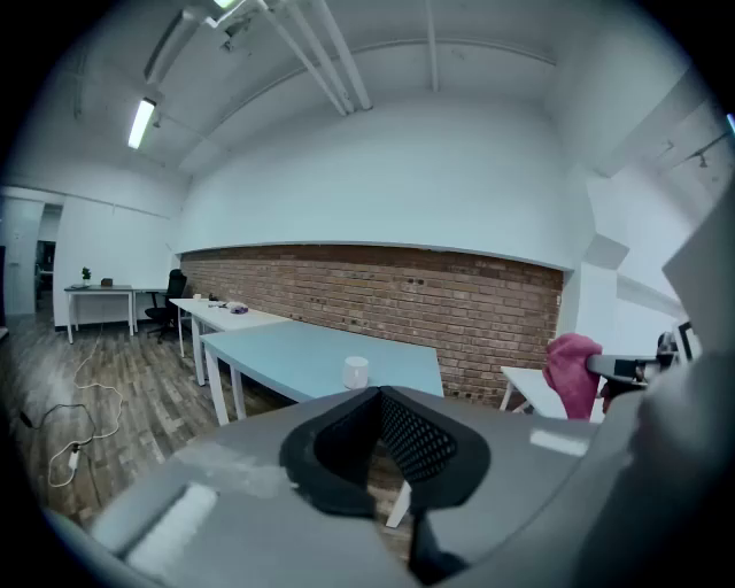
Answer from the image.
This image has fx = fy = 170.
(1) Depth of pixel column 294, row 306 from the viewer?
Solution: Close to 145.4 centimetres.
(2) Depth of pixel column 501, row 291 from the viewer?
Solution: Close to 99.5 centimetres.
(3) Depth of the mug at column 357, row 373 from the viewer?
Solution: Close to 53.6 centimetres.
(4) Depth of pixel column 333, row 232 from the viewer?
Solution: Close to 120.3 centimetres.
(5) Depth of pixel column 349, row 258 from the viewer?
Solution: Close to 129.8 centimetres.
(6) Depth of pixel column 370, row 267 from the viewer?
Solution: Close to 125.2 centimetres.
